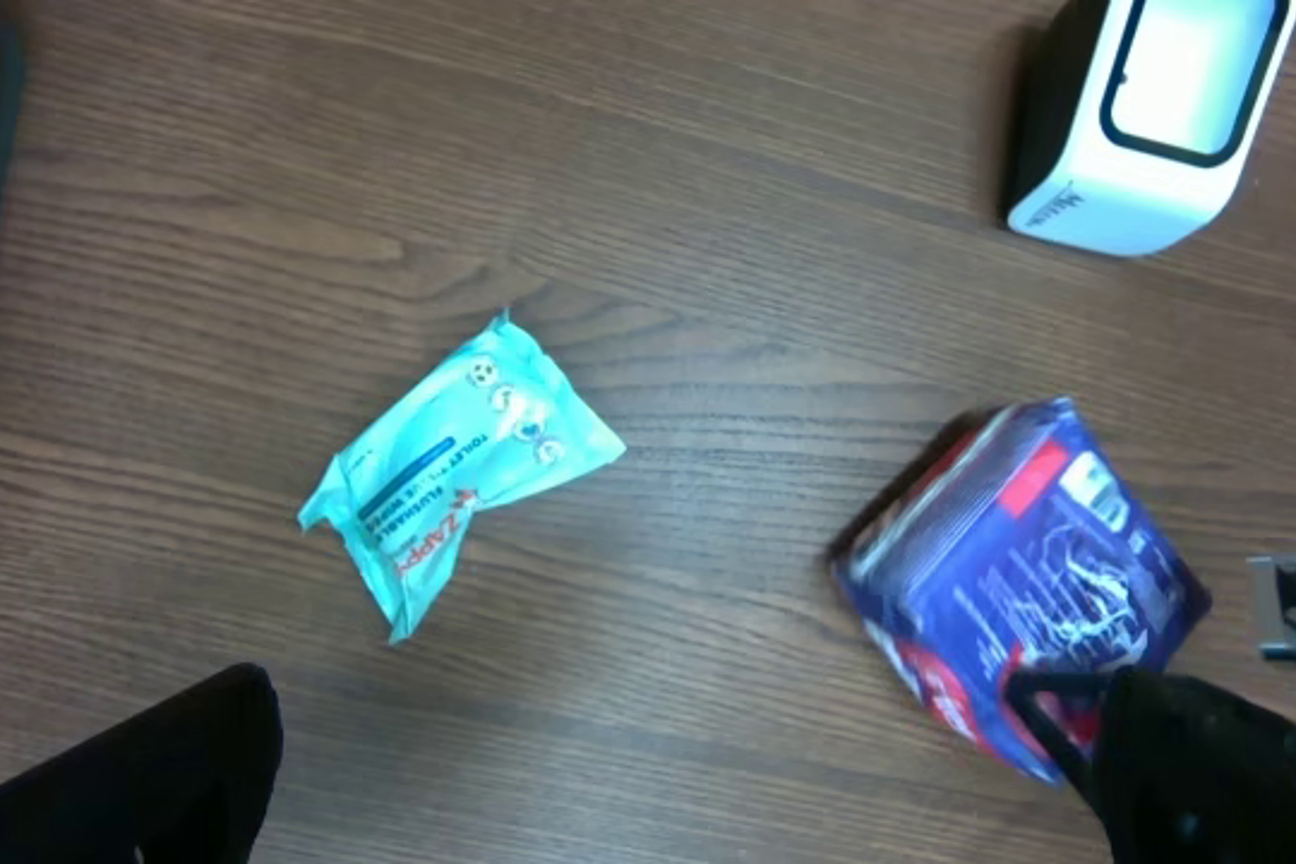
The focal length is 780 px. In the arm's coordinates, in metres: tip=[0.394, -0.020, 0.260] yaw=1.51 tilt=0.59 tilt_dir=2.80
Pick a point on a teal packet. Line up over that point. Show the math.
Teal packet: pixel (490, 433)
Going straight down, the gripper lands at: (562, 565)
Gap right in the image ≈ -0.033 m
Gap up in the image ≈ 0.057 m
Image right, in the arm's axes = (cos(yaw), sin(yaw)) = (cos(1.51), sin(1.51)) = (0.061, 0.998)
Image up, in the arm's axes = (-sin(yaw), cos(yaw)) = (-0.998, 0.061)
Move = gap right × image right + gap up × image up = -0.033 × (0.061, 0.998) + 0.057 × (-0.998, 0.061) = (-0.059, -0.029) m
Goal = tip + move = (0.394, -0.020) + (-0.059, -0.029) = (0.335, -0.049) m
Distance to move = √((-0.059)² + (-0.029)²) = 0.066 m
Lined up before the move (within 0.02 m)? 0.066 ≥ 0.02, so no
